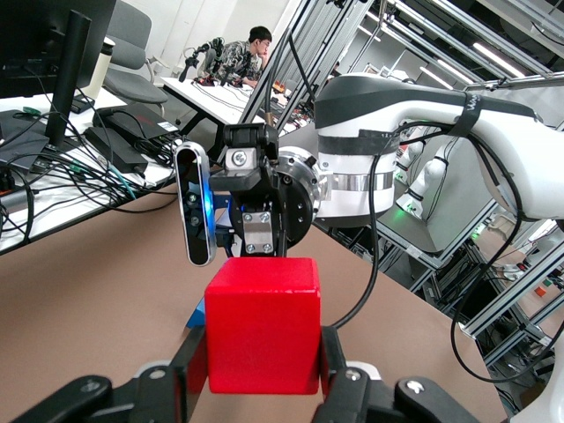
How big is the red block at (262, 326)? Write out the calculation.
Actual size ≈ 6.3 cm
Opposite edges: (262, 257), (262, 393)
Size in pixels = 393 − 257 = 136 px
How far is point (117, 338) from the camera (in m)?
0.554
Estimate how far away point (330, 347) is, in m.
0.138
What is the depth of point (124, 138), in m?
1.063
